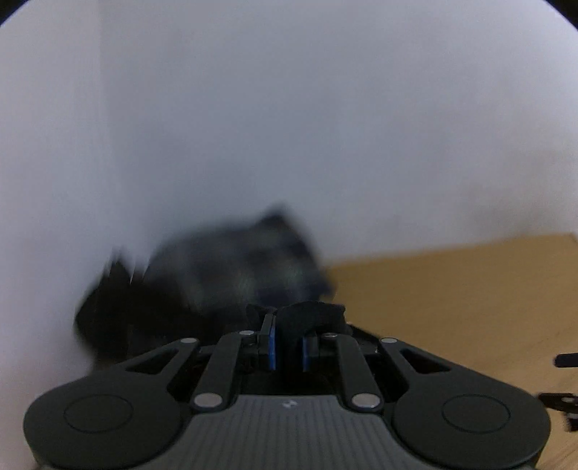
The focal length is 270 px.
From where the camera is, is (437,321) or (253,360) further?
(437,321)

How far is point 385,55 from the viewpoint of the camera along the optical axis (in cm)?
53.4

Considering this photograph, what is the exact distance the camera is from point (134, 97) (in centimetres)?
61.2

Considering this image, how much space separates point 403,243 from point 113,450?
0.834 metres

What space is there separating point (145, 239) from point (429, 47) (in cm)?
105.6

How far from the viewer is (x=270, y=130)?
66.1cm

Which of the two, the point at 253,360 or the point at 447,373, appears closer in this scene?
the point at 447,373

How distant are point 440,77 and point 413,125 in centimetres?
17.5

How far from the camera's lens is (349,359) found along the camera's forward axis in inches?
3.19

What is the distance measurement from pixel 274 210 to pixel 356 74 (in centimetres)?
44.1

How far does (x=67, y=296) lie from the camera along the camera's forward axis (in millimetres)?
535

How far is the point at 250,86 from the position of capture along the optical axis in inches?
23.76

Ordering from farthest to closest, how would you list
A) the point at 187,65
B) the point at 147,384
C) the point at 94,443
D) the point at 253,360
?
the point at 187,65
the point at 253,360
the point at 147,384
the point at 94,443

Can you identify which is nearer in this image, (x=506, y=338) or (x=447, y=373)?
(x=447, y=373)

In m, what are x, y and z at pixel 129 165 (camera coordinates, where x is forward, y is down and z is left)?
(0.714, -0.279, 0.494)

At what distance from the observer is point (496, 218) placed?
2.317 ft

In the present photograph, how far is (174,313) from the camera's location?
52.3 cm

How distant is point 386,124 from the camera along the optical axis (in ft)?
2.054

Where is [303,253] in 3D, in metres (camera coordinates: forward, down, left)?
(0.645, -0.002, -0.037)

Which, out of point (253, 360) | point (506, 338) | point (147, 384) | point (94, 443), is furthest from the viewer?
point (506, 338)

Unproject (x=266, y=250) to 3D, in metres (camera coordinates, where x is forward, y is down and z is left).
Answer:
(0.630, -0.010, 0.050)

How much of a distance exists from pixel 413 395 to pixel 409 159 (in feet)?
2.419

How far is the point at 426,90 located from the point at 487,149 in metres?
0.267
